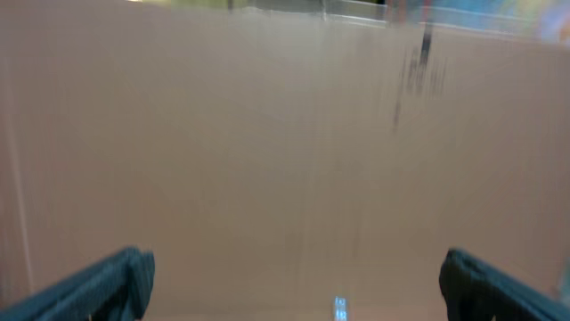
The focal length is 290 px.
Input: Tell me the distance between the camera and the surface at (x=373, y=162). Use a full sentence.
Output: Measured from the camera, the surface at (x=373, y=162) is 583 mm away.
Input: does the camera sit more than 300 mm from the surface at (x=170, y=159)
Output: yes
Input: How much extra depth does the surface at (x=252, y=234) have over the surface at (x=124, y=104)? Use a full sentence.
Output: Relative to the surface at (x=124, y=104), the surface at (x=252, y=234) is further back by 98 mm.
